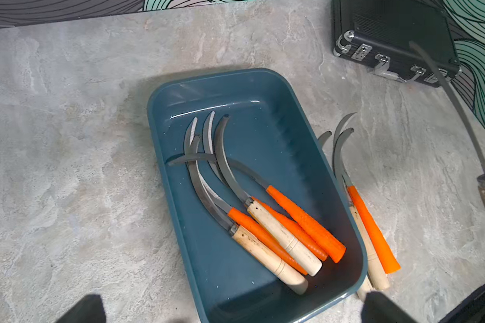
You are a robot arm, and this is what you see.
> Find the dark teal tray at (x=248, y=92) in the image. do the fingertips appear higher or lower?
In the image, the fingertips appear lower than the dark teal tray at (x=248, y=92).
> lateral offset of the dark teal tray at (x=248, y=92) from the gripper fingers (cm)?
2.8 cm to the right, roughly.
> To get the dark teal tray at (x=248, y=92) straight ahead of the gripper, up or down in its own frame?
The gripper should go down.
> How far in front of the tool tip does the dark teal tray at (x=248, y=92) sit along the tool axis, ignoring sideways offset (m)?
That'd be 0.417 m.
